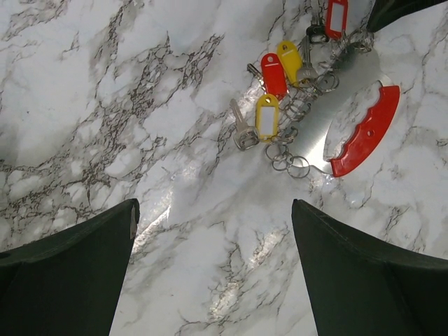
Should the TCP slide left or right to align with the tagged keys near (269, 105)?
Right.
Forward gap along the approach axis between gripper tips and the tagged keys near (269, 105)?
6.0 inches.
